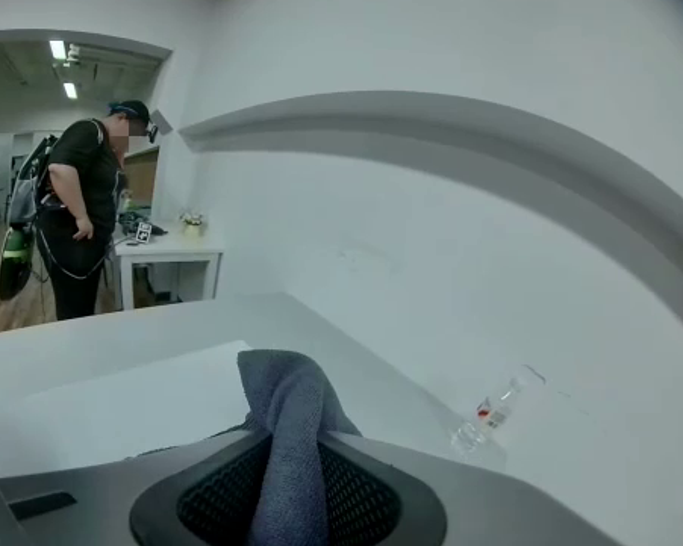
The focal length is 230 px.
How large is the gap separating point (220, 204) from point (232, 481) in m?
1.497

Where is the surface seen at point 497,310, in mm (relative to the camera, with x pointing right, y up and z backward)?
(405, -81, -552)

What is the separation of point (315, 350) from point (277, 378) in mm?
585

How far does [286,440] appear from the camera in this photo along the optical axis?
0.081 m

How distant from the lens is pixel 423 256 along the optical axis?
0.663 metres

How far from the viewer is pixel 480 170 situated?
1.869 ft

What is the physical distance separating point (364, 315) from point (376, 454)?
2.315 feet

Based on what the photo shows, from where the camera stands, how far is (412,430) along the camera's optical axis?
495 millimetres

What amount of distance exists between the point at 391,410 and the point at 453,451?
196 millimetres

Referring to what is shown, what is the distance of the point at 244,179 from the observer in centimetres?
112.3

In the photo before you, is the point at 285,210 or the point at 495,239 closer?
the point at 495,239

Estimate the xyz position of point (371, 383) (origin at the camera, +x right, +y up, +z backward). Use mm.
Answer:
(97, -314, -617)

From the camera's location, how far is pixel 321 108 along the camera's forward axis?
2.474ft

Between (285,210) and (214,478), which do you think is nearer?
(214,478)

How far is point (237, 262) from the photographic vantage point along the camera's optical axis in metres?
1.196

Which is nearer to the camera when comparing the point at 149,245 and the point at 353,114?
the point at 353,114

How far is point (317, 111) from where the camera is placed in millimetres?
789
